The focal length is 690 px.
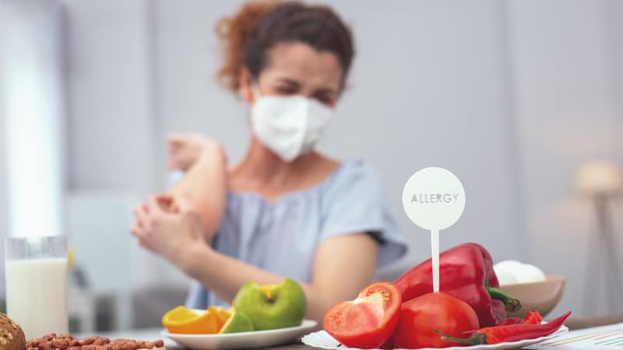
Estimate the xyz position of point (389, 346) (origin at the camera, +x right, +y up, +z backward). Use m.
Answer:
(0.08, -0.17, -0.68)

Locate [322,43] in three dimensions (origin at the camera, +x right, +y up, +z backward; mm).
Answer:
(27, 315, -1645)

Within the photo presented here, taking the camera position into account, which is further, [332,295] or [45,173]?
[45,173]

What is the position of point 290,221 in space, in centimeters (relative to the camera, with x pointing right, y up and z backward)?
(-5, -11, -165)

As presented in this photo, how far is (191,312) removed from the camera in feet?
3.01

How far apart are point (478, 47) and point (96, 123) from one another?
8.86ft

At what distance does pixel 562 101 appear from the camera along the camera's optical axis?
425 centimetres

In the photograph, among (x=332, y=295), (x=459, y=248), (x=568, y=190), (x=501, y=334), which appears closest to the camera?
(x=501, y=334)

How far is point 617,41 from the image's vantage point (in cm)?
414

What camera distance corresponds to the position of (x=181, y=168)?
1694mm

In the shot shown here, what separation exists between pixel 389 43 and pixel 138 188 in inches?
78.6

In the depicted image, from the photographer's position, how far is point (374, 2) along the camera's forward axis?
455 cm

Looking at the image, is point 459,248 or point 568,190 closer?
point 459,248

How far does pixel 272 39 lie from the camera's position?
1685mm

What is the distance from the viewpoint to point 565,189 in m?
4.25

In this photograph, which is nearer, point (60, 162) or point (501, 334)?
point (501, 334)

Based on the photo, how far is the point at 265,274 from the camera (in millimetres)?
1386

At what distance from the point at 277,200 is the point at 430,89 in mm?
2909

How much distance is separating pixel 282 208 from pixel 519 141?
301cm

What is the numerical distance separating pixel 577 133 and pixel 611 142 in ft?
0.68

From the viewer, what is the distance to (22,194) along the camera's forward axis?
4016 mm

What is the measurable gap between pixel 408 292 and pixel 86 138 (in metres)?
4.58

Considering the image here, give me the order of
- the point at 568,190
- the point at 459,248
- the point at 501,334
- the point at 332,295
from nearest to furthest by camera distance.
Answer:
the point at 501,334 → the point at 459,248 → the point at 332,295 → the point at 568,190
